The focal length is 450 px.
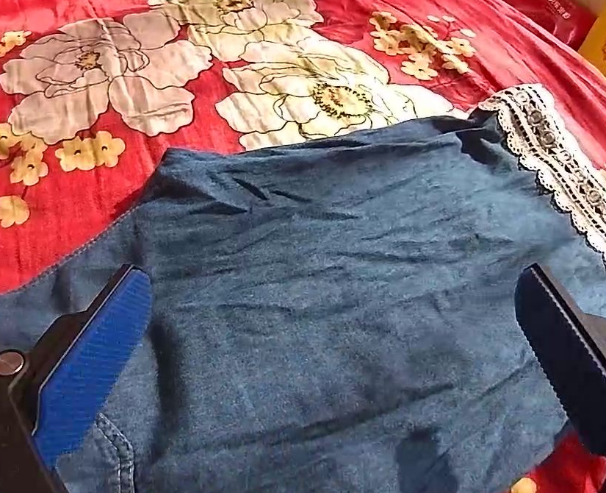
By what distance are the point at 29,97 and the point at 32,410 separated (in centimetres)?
27.1

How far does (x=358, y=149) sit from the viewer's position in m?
0.26

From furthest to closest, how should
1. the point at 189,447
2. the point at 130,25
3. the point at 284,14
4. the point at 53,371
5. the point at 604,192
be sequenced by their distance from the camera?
1. the point at 284,14
2. the point at 130,25
3. the point at 604,192
4. the point at 189,447
5. the point at 53,371

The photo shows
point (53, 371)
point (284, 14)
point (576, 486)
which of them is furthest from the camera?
point (284, 14)

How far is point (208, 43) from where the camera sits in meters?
0.33

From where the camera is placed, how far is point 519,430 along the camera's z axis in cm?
19.0

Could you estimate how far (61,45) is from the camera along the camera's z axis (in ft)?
0.98

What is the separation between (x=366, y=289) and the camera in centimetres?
21.9

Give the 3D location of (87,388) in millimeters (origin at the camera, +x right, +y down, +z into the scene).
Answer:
(-45, 32, 85)

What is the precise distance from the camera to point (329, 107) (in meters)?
0.30

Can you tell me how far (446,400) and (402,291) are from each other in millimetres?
59

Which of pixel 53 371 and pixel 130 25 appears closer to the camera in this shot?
pixel 53 371

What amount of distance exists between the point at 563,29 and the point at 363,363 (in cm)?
156.0

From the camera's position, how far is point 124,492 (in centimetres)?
14.7

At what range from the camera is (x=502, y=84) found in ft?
1.14

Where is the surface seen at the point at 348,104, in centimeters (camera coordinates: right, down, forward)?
(3.2, -10.0, 31.0)

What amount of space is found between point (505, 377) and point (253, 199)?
15.7 cm

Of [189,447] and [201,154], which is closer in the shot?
[189,447]

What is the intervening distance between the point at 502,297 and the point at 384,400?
8.8 centimetres

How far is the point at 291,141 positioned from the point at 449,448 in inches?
7.87

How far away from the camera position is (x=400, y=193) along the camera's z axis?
0.25 m

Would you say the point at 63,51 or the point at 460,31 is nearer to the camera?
the point at 63,51

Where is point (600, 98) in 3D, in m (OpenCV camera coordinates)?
(0.306, -0.137, 0.373)
